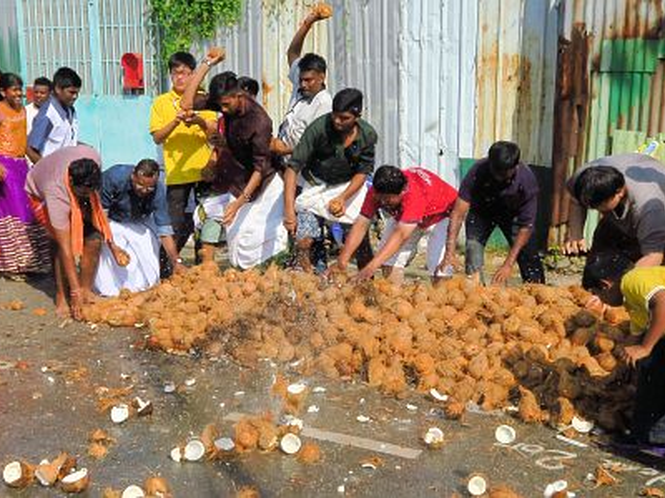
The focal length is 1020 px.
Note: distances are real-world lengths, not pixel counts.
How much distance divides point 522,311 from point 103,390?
2.33 m

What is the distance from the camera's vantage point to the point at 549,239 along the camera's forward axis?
8.87m

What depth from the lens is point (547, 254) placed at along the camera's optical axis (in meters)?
8.85

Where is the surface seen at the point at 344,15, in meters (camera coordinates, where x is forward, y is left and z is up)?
(9.82, -0.12, 2.24)

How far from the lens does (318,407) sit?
516cm

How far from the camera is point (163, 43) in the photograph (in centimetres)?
1128

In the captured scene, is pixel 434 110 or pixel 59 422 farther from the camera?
pixel 434 110

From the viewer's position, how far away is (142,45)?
11508 millimetres

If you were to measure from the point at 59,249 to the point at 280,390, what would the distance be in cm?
246

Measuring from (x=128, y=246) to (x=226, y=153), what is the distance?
105cm

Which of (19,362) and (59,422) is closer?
(59,422)

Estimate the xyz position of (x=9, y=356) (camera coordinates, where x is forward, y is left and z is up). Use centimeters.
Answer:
(614, 196, -65)

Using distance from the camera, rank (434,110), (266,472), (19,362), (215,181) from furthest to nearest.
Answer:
1. (434,110)
2. (215,181)
3. (19,362)
4. (266,472)

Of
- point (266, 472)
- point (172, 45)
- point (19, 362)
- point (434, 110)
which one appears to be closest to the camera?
point (266, 472)

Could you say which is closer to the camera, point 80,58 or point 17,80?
point 17,80

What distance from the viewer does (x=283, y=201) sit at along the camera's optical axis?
7.66 metres

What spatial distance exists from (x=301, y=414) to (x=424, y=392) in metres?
0.66

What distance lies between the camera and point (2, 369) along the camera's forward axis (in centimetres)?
586

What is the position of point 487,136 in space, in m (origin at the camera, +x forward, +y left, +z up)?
(9.24, -1.39, 1.01)

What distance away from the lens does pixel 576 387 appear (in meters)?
4.96

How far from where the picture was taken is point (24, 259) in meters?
8.10

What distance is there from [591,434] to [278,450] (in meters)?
1.44

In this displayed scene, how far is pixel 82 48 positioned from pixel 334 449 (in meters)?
8.44
